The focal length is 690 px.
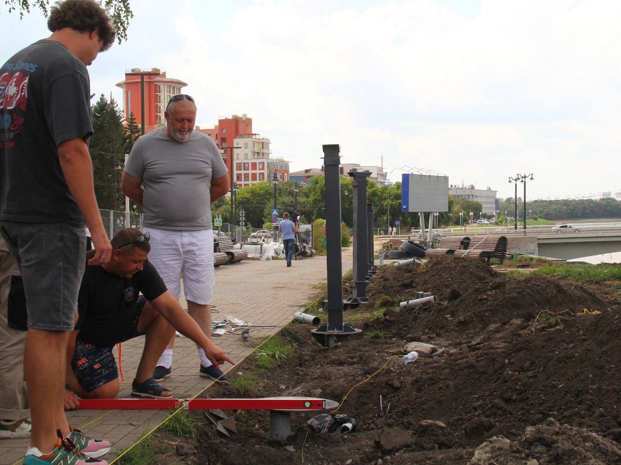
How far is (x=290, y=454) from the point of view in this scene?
12.4 feet

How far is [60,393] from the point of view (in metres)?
3.09

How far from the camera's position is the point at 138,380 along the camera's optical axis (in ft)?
15.1

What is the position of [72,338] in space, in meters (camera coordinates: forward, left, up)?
(4.08, 1.41, -0.62)

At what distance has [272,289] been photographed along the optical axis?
45.6 feet

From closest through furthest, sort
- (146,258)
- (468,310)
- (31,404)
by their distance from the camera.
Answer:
(31,404), (146,258), (468,310)

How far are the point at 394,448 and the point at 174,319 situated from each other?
146 centimetres

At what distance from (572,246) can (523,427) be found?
52.1 metres

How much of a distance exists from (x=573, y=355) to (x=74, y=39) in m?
3.42

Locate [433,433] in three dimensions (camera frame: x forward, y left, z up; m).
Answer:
(3.89, -0.69, -1.13)

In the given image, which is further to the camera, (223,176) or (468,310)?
(468,310)

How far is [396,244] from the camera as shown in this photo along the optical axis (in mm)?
46658

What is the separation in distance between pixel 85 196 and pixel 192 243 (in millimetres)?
2113

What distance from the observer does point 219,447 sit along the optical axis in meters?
3.87

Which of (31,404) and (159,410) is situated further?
(159,410)

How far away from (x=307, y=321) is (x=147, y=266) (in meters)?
4.02

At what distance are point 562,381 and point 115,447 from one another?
257 cm

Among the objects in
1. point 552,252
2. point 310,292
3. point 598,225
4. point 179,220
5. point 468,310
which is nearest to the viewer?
point 179,220

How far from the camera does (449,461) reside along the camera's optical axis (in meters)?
3.37

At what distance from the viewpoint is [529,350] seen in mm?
4657

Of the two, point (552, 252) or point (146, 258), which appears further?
point (552, 252)

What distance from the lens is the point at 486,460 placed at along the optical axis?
10.4ft

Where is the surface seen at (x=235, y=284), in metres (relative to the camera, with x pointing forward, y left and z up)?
(15.18, 1.64, -1.14)
